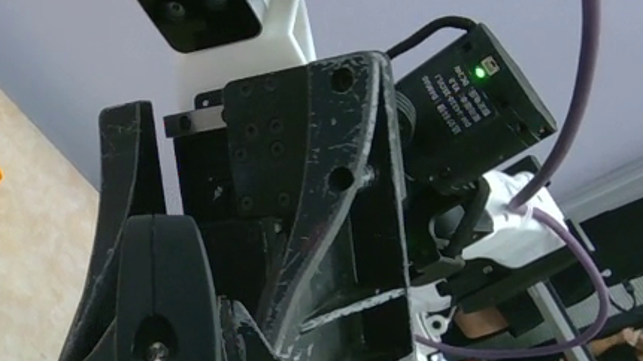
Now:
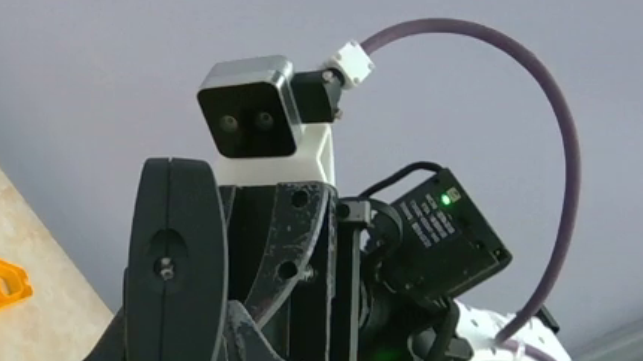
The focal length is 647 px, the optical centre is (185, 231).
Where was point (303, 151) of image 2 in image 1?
moved
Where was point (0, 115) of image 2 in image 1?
out of view
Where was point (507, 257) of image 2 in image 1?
moved
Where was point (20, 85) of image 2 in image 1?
out of view
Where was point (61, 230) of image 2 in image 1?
[32, 102]
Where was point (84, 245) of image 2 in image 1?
[57, 116]
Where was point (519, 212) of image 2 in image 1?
[516, 55]
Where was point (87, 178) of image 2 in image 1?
[51, 45]
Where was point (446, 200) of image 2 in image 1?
moved
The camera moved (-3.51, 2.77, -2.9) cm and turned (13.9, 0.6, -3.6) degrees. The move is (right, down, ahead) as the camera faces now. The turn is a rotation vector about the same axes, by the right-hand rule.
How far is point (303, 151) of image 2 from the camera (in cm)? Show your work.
Same point in image 1: it moved, so can't triangulate
Depth ~ 30.0 cm
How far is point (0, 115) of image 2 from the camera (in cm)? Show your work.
Same point in image 1: out of view, so can't triangulate
Depth ~ 84.1 cm
